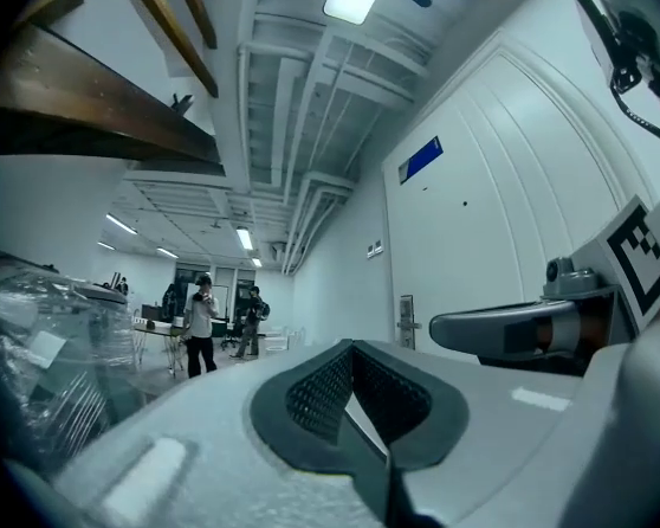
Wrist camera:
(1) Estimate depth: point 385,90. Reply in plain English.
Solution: Seen from the camera, point 385,90 lies at a depth of 0.74 m.
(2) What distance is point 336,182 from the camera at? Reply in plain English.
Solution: The distance between the lens and point 336,182 is 1.54 m.
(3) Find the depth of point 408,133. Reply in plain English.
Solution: In camera coordinates, point 408,133 has a depth of 0.80 m.
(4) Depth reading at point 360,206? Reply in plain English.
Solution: Judging by eye, point 360,206 is 1.48 m from the camera.
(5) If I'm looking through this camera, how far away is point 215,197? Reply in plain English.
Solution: From where the picture was taken, point 215,197 is about 2.00 m away.
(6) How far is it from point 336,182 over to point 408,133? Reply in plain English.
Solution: Measured in 3D, the distance from point 336,182 to point 408,133 is 0.83 m.
